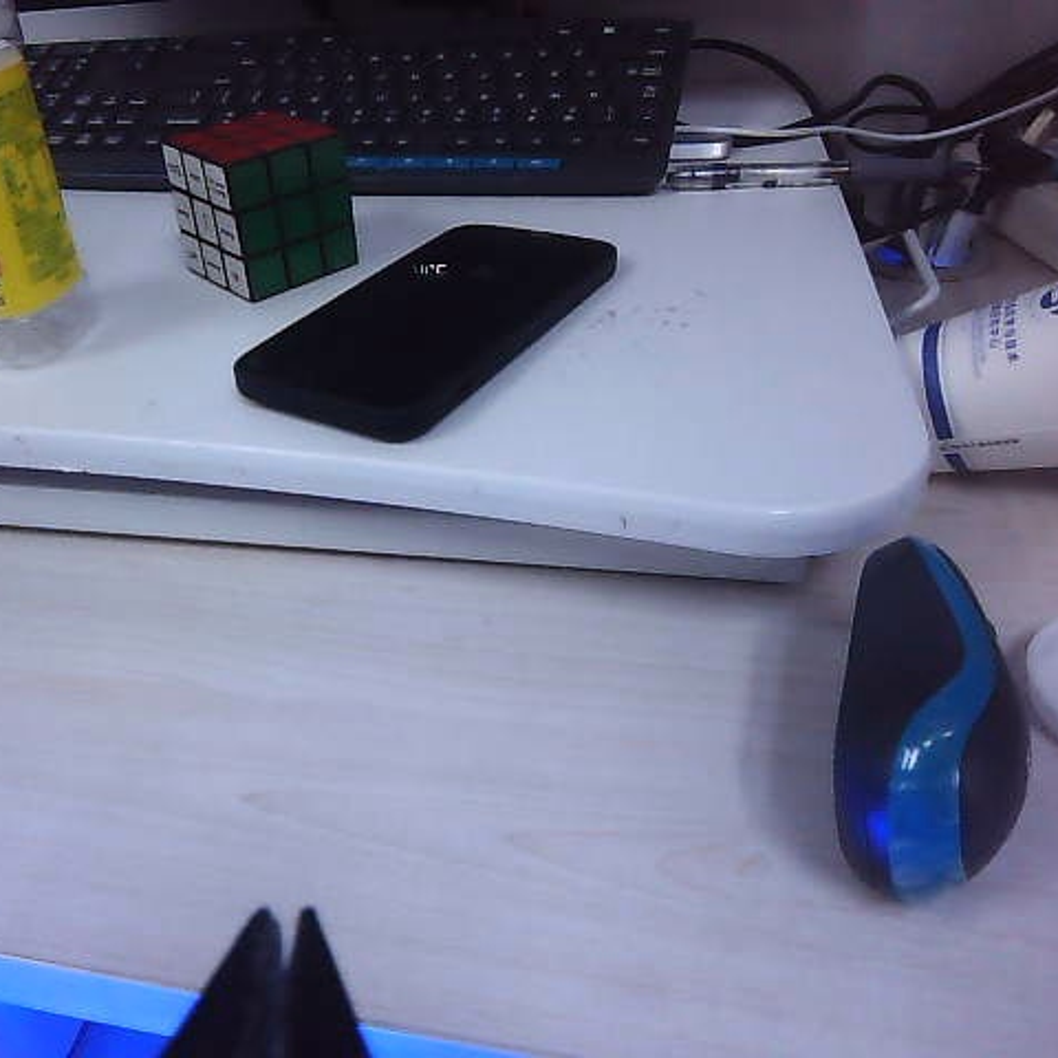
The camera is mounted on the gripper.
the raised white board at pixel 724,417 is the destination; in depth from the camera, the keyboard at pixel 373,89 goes closer
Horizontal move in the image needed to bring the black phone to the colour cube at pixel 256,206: left.
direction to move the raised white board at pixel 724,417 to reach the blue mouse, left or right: right
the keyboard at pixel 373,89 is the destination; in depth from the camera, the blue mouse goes farther
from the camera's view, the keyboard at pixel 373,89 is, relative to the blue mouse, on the left.
